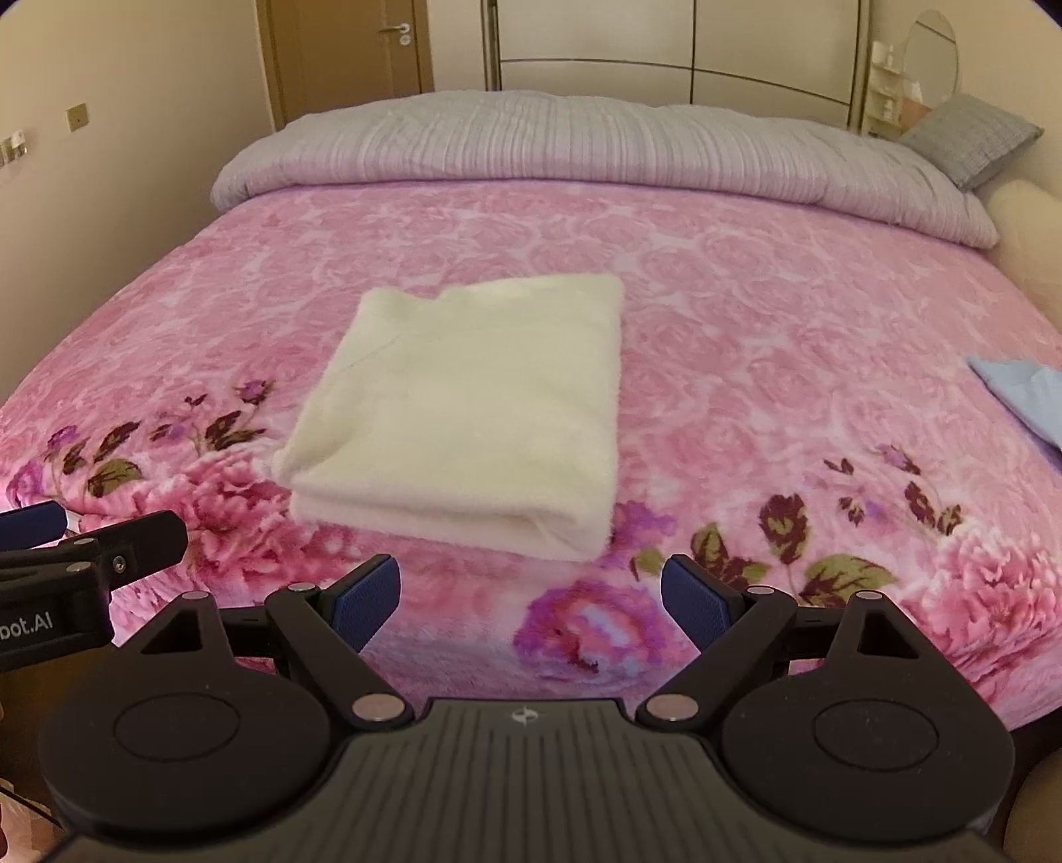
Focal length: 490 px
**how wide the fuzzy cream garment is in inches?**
I'd put it at 8.2 inches.

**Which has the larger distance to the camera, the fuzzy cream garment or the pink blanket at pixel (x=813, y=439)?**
That's the pink blanket.

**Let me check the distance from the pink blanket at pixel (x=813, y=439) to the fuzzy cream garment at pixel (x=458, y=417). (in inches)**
11.6 inches or so.

